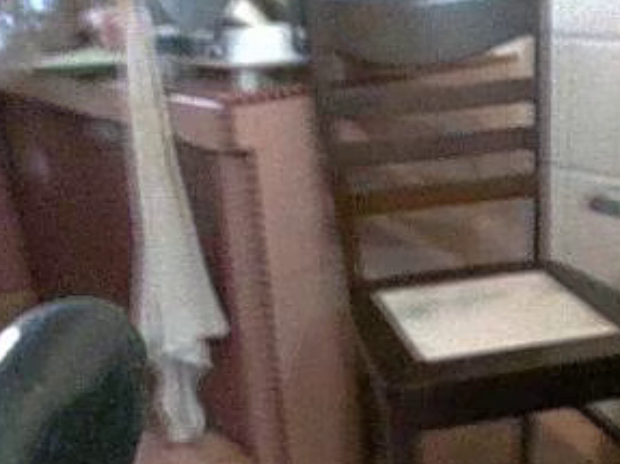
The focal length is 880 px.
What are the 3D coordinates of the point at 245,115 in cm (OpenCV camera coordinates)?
(-8.9, -16.1, 125.9)

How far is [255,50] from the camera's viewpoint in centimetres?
126.7

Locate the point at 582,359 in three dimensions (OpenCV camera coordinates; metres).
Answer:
(0.315, 0.147, 0.990)

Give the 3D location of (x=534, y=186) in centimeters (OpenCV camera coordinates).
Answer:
(33.9, -6.8, 131.5)

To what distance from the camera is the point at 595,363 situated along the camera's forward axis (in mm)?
991

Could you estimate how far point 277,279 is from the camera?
1345 mm

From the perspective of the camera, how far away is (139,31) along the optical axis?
134.7 centimetres

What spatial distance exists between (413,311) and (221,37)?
0.469m

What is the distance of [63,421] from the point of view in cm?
7.6

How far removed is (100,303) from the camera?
96 millimetres

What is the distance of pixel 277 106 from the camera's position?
50.30 inches

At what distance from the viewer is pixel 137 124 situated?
1386 mm

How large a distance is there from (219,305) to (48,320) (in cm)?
138.4

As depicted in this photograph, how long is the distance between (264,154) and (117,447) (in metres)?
1.203

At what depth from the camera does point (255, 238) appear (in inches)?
52.21

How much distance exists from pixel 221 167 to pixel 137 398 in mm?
1235

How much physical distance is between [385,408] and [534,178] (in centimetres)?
50.2

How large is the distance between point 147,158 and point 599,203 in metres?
0.874
